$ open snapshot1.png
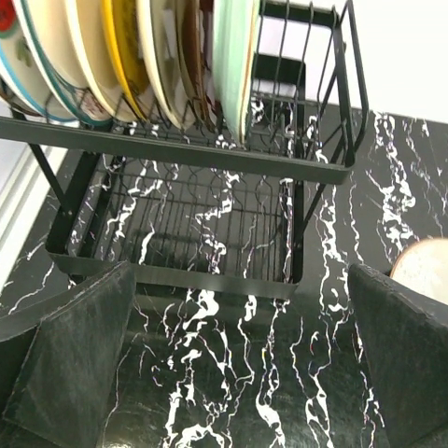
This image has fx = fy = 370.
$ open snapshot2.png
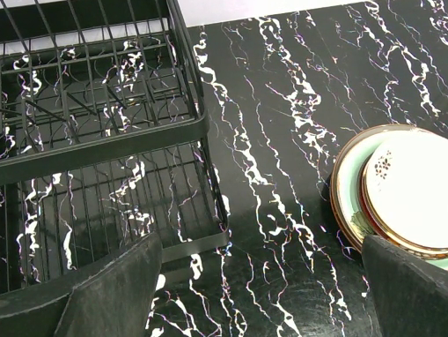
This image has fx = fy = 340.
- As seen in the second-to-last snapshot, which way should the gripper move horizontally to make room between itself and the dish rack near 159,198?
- right
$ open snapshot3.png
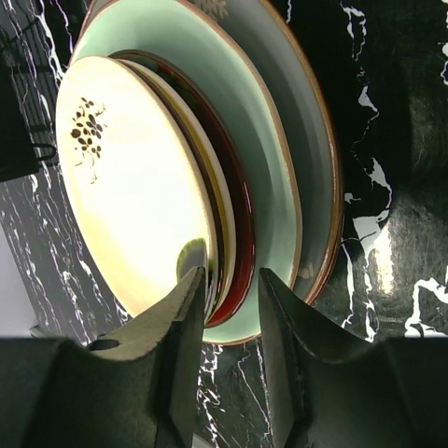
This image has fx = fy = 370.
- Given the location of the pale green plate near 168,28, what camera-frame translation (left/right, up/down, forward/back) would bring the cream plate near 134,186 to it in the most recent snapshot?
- 2.6 centimeters to the right, then 6.5 centimeters up, then 4.1 centimeters back
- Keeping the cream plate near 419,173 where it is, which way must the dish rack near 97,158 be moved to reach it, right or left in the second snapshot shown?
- right
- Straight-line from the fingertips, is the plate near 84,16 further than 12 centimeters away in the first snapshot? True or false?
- true
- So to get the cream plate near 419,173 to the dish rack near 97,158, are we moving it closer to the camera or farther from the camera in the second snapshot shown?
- closer
